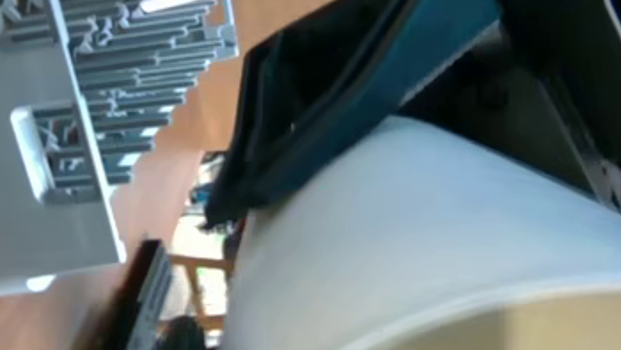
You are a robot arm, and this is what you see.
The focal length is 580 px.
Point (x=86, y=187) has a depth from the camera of 32.6 cm.
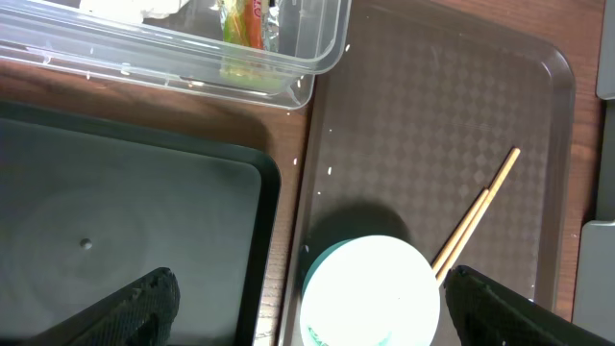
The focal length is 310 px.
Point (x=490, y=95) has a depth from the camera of 33.7 cm.
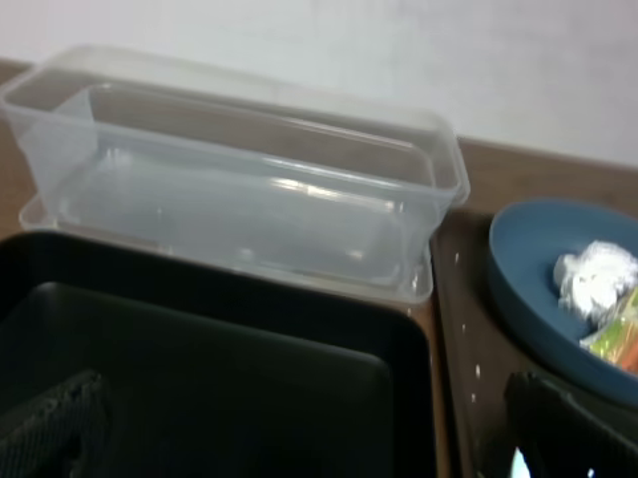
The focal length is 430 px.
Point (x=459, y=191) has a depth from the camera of 27.5 cm.
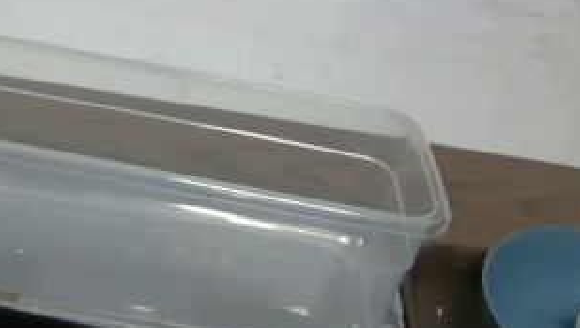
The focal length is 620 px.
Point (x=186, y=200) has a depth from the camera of 28.2 cm.
